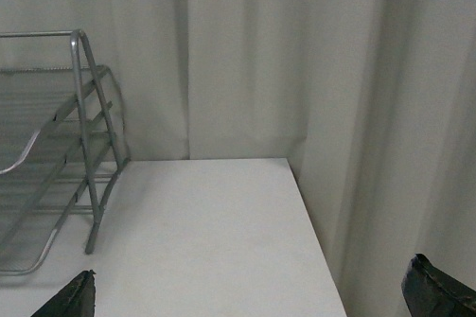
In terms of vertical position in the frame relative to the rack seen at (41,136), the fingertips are further down.
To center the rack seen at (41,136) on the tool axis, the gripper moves 0.178 metres to the left and 0.080 metres down.
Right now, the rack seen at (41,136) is 0.350 metres from the gripper tips.
